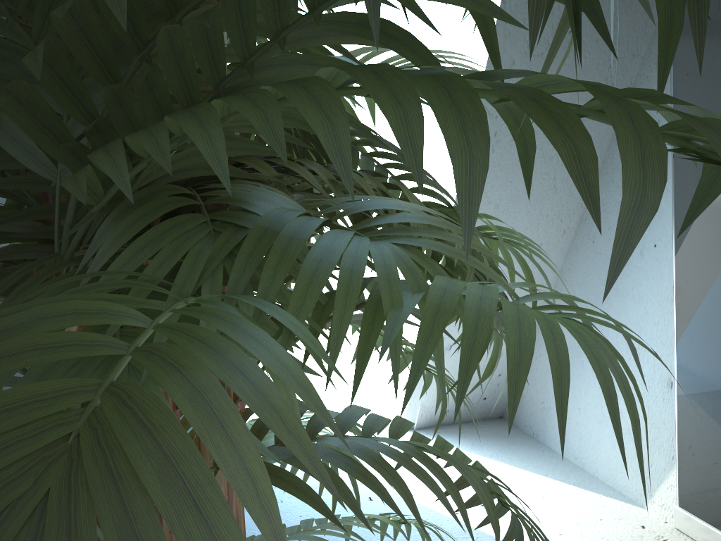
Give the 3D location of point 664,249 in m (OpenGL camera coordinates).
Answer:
(0.78, 0.05, -1.61)

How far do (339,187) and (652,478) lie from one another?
5.28 ft

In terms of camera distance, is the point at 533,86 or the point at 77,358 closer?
the point at 533,86

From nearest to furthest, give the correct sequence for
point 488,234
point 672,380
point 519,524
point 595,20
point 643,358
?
point 595,20 < point 519,524 < point 488,234 < point 672,380 < point 643,358

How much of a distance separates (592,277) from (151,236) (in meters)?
1.82

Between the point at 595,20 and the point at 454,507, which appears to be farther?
the point at 454,507

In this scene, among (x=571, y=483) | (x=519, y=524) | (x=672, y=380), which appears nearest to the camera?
(x=519, y=524)

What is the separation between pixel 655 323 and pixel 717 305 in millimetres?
225

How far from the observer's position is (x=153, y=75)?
0.27 metres

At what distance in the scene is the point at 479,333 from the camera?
0.26 m

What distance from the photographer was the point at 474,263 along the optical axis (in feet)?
1.05

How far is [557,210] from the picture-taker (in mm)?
1925

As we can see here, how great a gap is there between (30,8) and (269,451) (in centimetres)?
30

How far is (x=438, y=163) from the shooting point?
6.33 ft

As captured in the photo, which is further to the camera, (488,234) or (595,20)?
(488,234)

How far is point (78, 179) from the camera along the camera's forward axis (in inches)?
9.9

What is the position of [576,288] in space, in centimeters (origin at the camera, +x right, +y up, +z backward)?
(70, -6, -202)

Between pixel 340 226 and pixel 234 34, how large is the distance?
12 centimetres

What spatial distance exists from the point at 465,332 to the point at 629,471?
181 centimetres

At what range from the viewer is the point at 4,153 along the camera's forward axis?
39 cm

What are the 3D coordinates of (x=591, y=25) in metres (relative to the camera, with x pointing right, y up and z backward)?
(0.57, 0.61, -1.55)

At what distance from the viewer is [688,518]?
158 centimetres

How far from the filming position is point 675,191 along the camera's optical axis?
156cm
